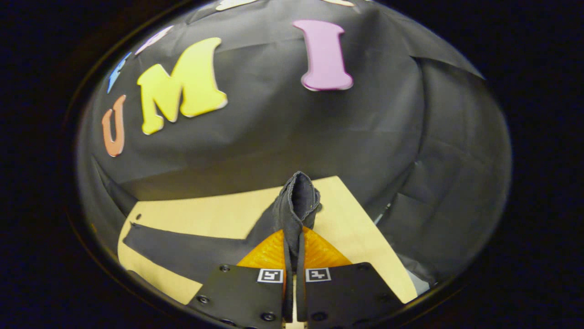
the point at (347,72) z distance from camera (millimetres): 355
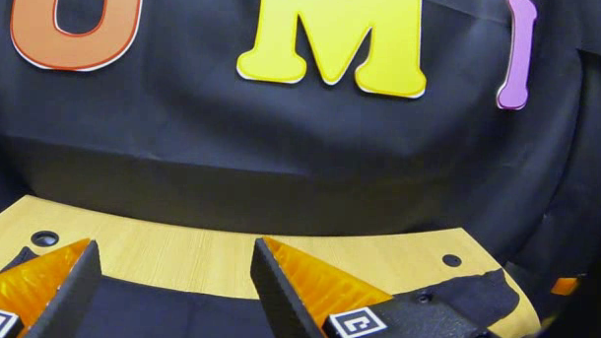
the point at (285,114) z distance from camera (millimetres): 524
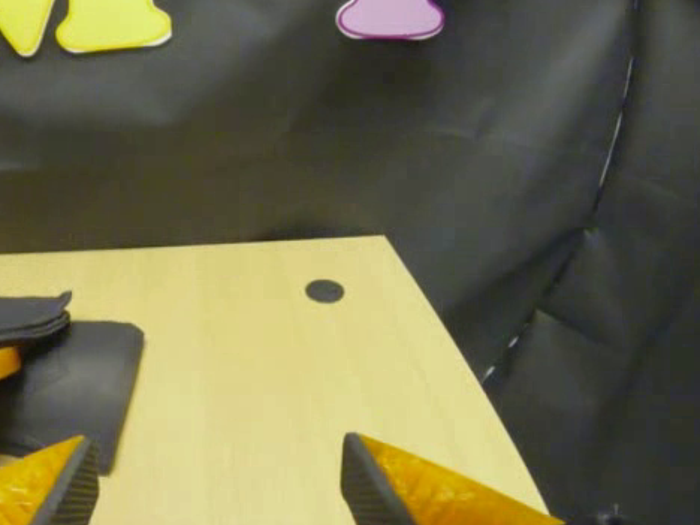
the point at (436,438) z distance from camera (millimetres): 455
